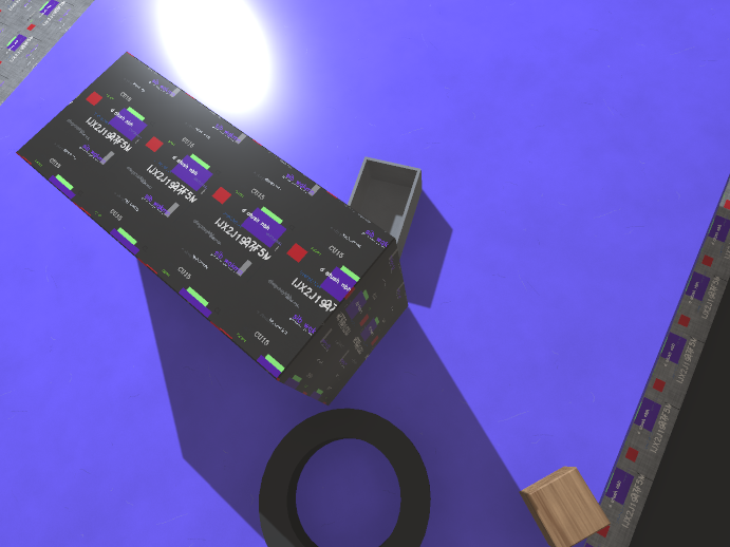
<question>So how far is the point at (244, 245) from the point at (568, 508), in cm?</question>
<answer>25cm</answer>
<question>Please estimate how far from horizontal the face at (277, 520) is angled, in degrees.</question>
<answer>0 degrees</answer>
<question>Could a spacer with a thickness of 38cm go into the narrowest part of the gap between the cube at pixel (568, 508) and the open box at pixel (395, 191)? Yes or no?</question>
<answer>no</answer>
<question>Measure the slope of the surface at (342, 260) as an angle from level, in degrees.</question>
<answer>0 degrees</answer>
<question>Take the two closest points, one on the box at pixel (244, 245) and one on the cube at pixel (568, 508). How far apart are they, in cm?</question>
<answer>14cm</answer>
